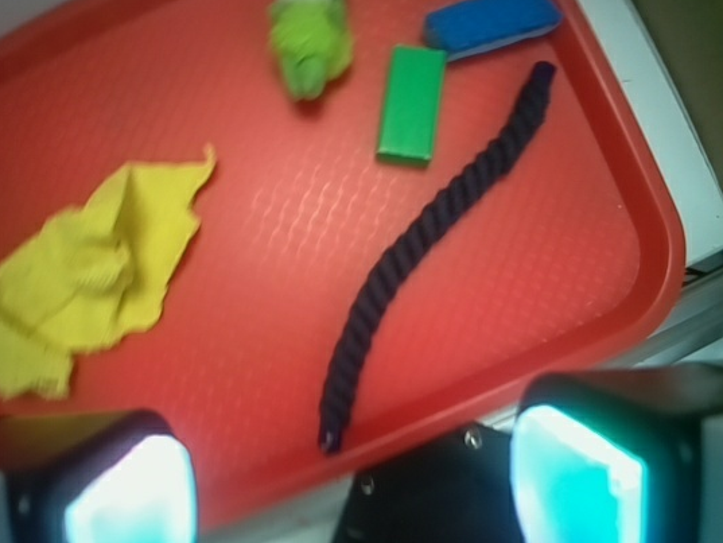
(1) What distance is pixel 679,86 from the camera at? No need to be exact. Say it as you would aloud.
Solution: Twenty-six centimetres.
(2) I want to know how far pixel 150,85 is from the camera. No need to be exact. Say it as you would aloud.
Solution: Twenty-five centimetres.
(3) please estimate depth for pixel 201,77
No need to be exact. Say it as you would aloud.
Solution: Twenty-five centimetres.
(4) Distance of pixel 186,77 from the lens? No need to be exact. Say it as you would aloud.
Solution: Twenty-five centimetres.
